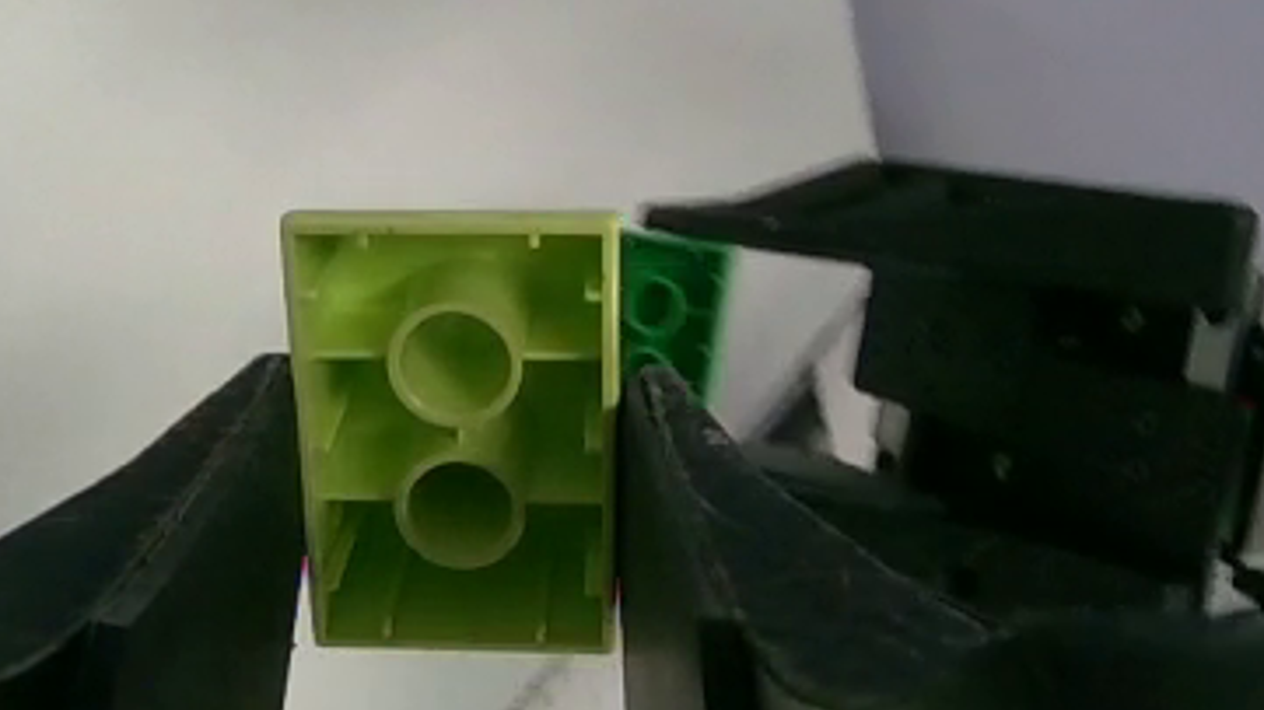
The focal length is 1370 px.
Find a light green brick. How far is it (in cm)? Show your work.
Location: (453, 334)
Edges: (451, 215), (451, 645)
Size in the image = 645 - 215 = 430 px
True size ≈ 4.5 cm
Depth = focal length * true size / size in the image = 1370 * 4.5 / 430 = 14.3 cm
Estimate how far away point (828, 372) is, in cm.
79.9
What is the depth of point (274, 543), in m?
0.125
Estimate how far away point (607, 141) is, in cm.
62.2
